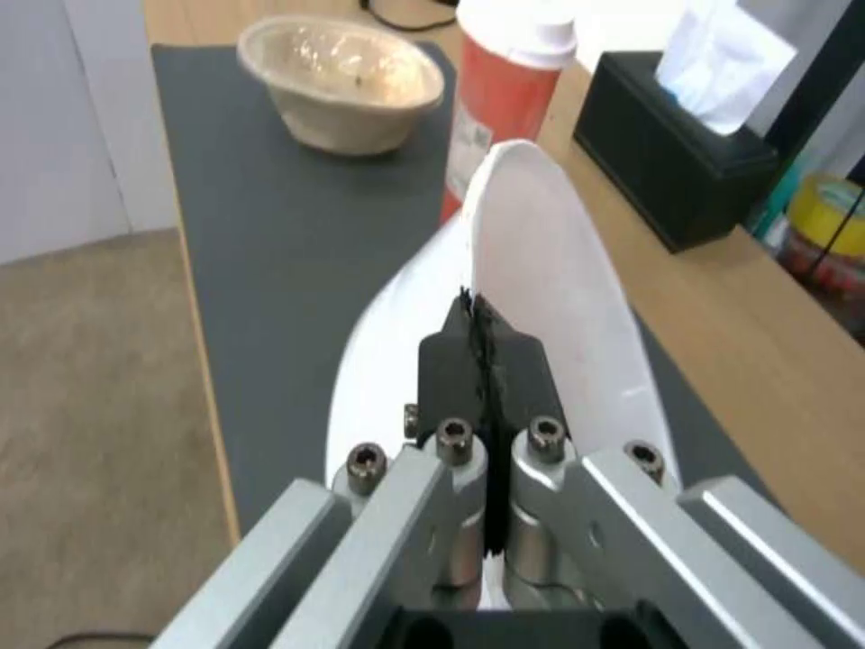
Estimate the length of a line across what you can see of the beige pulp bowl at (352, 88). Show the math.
Physical size ~ 19.3 cm
Endpoints: (248, 71), (441, 103)
Size in the image = sqrt((441 - 248)**2 + (103 - 71)**2) = 196 px
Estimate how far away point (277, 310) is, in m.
0.36
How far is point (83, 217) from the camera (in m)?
1.22
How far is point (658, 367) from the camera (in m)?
0.41
